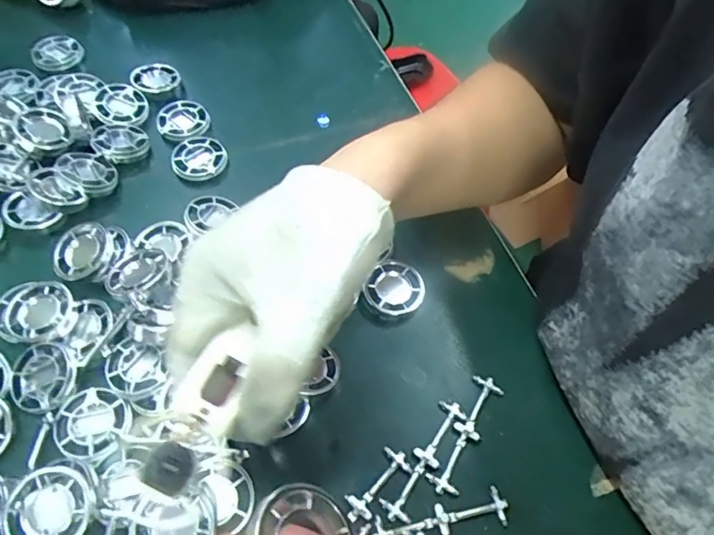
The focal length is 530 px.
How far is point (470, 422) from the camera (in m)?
0.303
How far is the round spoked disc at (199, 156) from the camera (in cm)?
39.2
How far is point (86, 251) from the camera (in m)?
0.328
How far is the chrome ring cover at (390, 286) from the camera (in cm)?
34.1
